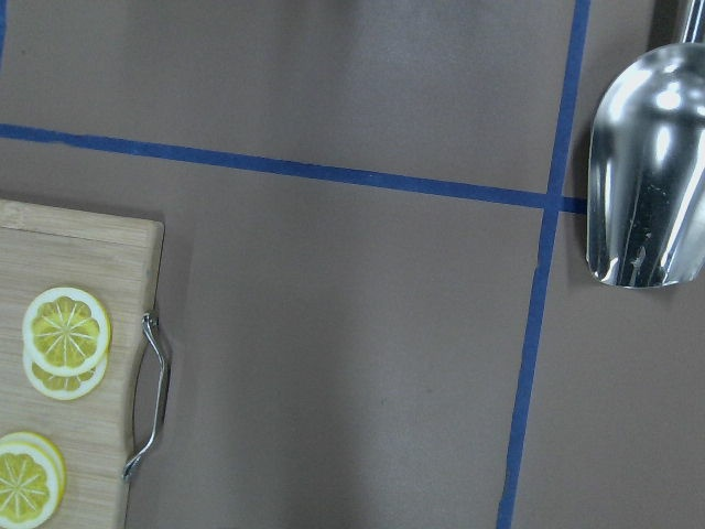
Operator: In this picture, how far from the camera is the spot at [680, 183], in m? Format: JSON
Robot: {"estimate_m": 0.308}
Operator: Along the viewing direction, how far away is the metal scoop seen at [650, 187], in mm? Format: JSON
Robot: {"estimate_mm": 312}
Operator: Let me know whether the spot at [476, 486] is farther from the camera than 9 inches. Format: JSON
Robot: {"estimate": true}
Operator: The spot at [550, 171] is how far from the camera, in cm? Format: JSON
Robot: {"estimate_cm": 33.8}
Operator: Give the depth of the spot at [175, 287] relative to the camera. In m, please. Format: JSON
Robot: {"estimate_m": 0.351}
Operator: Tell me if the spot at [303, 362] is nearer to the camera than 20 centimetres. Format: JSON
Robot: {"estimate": false}
